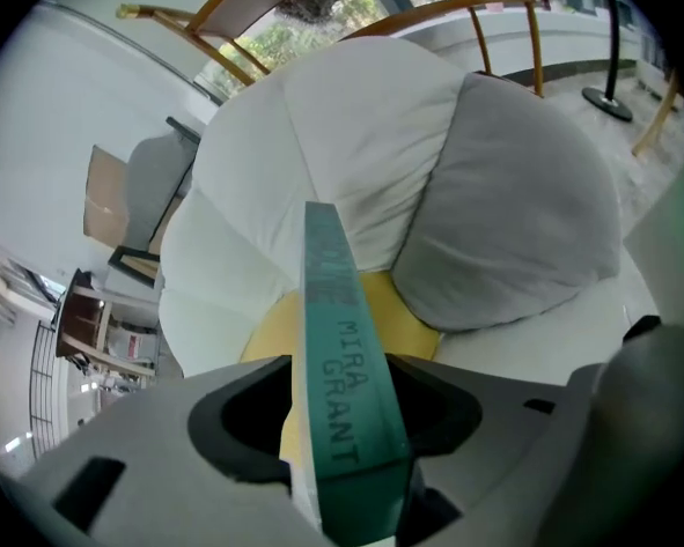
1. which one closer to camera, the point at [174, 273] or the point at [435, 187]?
The point at [435, 187].
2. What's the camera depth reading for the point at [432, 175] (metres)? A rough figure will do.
0.19 meters.
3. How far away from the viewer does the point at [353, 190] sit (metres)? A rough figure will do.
0.23 meters.
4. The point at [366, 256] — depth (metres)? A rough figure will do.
0.29 meters.
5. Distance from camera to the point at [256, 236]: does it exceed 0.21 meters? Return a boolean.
True
